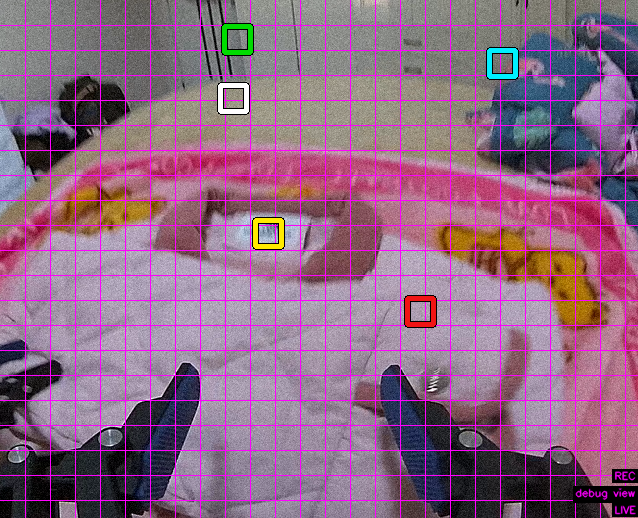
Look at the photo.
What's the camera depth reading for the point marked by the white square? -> 42.2 inches
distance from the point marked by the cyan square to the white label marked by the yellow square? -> 97.2 inches
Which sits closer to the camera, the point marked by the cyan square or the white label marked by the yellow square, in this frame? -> the white label marked by the yellow square
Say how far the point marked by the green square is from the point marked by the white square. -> 81.4 inches
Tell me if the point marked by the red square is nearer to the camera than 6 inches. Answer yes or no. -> no
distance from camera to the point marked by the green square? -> 99.1 inches
